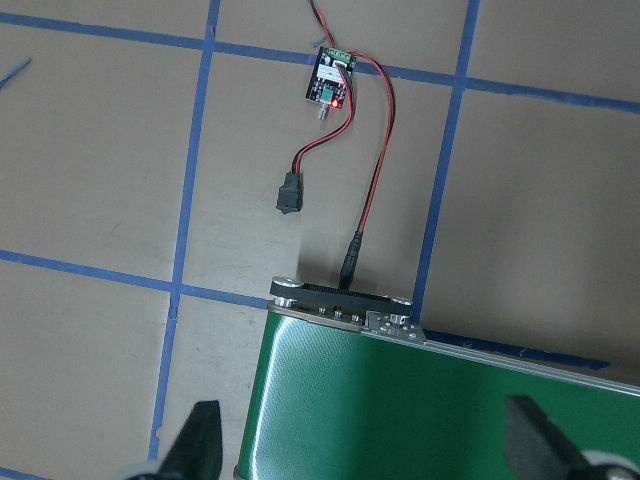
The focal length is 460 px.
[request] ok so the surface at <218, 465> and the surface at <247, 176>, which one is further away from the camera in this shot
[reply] the surface at <247, 176>
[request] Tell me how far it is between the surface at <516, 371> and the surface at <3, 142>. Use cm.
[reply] 53 centimetres
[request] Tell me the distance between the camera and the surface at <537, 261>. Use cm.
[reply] 43 centimetres
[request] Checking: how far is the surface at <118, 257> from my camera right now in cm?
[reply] 47 centimetres
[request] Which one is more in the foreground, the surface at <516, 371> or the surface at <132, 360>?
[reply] the surface at <516, 371>
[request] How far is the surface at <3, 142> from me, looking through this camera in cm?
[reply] 47 centimetres
